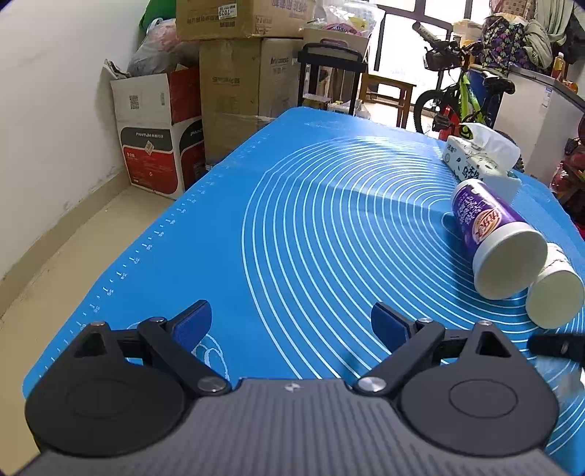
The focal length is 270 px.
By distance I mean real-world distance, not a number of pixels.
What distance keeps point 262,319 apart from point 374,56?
308.1cm

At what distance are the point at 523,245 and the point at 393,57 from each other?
2.983 m

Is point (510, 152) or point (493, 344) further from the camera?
point (510, 152)

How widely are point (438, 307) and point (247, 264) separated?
0.540ft

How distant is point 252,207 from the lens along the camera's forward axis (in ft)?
0.922

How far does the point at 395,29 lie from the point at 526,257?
3.019m

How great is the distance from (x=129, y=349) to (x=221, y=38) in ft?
2.658

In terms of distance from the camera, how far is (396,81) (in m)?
1.517

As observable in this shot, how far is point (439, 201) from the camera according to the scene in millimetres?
321

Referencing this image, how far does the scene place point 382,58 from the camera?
232.8 cm

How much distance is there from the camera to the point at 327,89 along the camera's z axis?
1.348 m

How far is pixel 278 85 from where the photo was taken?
2.507ft

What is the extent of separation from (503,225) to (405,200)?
146 millimetres

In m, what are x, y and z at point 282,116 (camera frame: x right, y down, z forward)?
(-0.023, -0.249, 0.516)

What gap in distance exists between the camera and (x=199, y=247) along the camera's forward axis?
0.232 m

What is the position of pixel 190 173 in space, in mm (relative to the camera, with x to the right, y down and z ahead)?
(-396, -252, 976)

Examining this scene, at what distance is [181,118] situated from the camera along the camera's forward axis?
2.695ft

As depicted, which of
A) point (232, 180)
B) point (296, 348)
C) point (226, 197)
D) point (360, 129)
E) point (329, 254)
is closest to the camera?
point (296, 348)

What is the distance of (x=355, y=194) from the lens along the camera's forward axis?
0.310 meters

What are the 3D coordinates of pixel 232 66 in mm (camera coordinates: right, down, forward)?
(-182, -515, 682)

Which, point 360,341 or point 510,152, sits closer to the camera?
point 360,341

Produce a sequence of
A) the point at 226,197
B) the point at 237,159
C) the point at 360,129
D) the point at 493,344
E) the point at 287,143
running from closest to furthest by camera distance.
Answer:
the point at 493,344 < the point at 226,197 < the point at 237,159 < the point at 287,143 < the point at 360,129

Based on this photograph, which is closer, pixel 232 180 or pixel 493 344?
pixel 493 344
